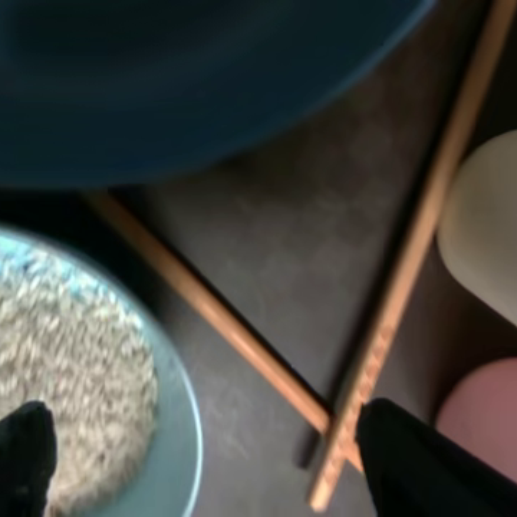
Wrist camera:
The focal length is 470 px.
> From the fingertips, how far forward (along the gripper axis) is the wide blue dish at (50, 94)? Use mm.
58
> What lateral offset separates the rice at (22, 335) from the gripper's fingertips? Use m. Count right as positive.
-0.055
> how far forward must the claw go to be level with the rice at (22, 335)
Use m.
0.047
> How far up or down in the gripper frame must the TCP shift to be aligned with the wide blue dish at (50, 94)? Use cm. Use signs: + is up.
5.7
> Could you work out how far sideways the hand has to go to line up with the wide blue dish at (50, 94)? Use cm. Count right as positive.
-3.9
